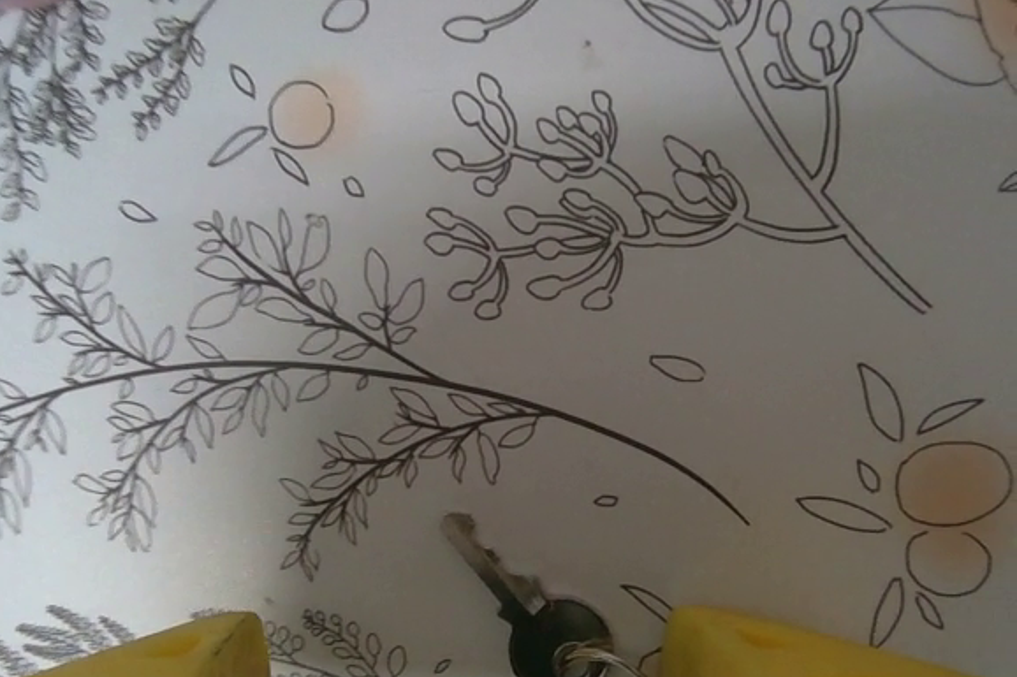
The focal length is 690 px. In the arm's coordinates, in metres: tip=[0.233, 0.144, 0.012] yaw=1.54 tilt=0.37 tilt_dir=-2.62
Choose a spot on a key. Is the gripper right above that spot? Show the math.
Key: at (546, 625)
Going straight down, the gripper lands at: (471, 630)
Gap right in the image ≈ 0.010 m
Gap up in the image ≈ 0.001 m
Image right, in the arm's axes = (cos(yaw), sin(yaw)) = (cos(1.54), sin(1.54)) = (0.031, 1.000)
Image up, in the arm's axes = (-sin(yaw), cos(yaw)) = (-1.000, 0.031)
Move = gap right × image right + gap up × image up = 0.010 × (0.031, 1.000) + 0.001 × (-1.000, 0.031) = (-0.001, 0.010) m
Goal = tip + move = (0.233, 0.144) + (-0.001, 0.010) = (0.232, 0.154) m
Distance to move = √((-0.001)² + 0.010²) = 0.010 m
Lined up (within 0.02 m)? 0.010 < 0.02, so yes
